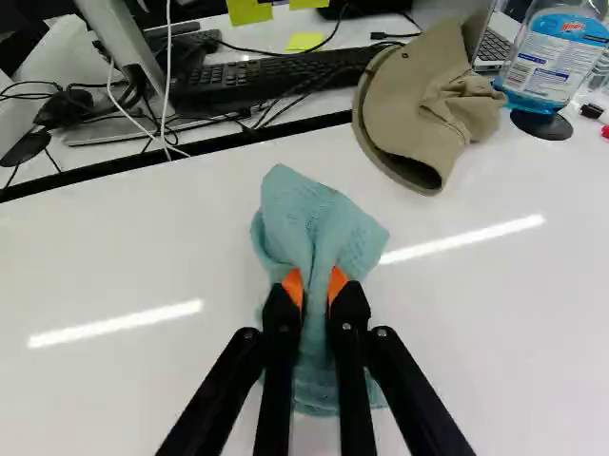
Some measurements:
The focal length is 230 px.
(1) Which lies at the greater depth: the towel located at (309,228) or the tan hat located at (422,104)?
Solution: the tan hat
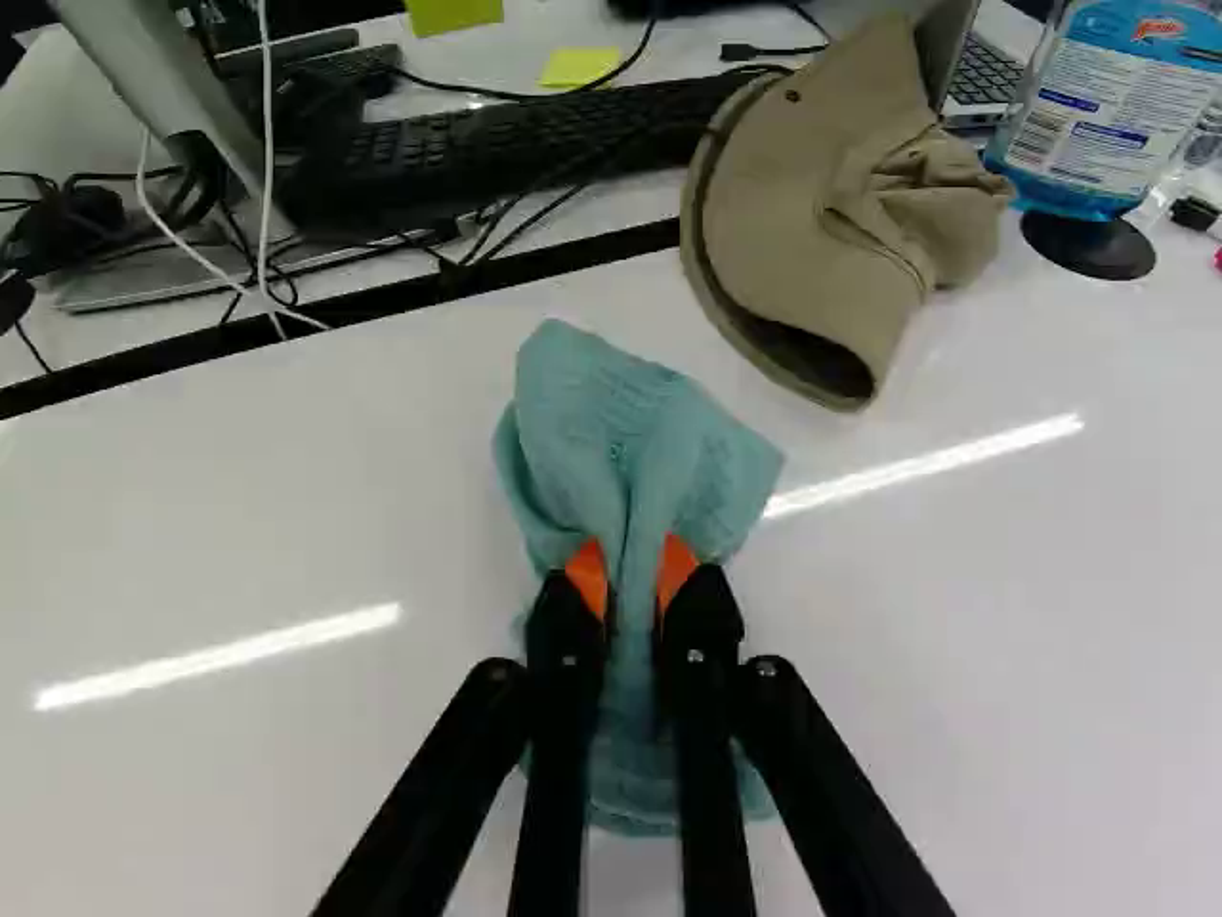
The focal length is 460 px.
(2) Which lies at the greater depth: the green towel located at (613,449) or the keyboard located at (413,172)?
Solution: the keyboard
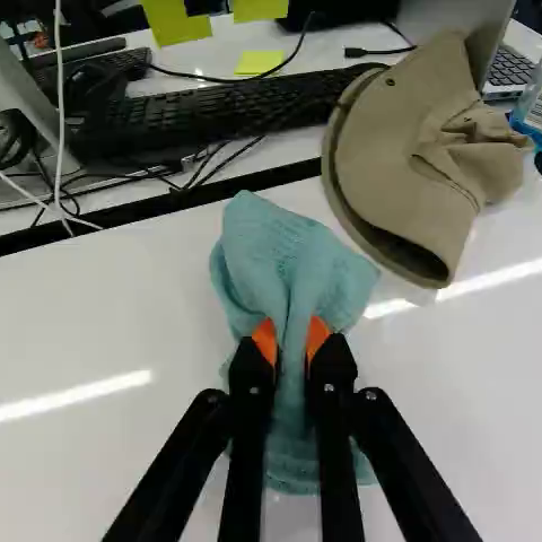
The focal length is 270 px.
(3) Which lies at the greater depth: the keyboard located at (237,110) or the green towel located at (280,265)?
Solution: the keyboard
